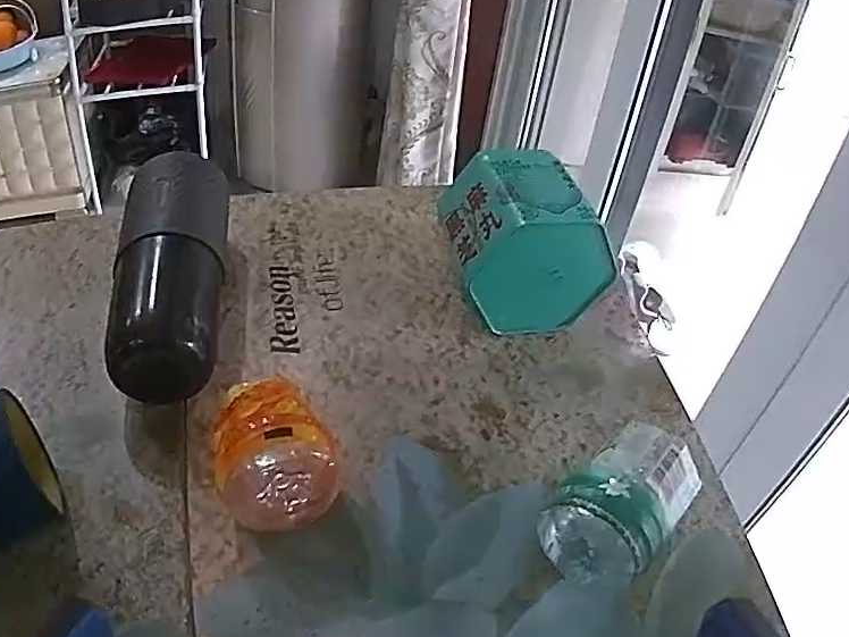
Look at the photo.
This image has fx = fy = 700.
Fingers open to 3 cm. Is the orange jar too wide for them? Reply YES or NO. YES
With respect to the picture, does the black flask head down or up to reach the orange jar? down
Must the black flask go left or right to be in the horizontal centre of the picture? right
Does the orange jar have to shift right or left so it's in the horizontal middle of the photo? right
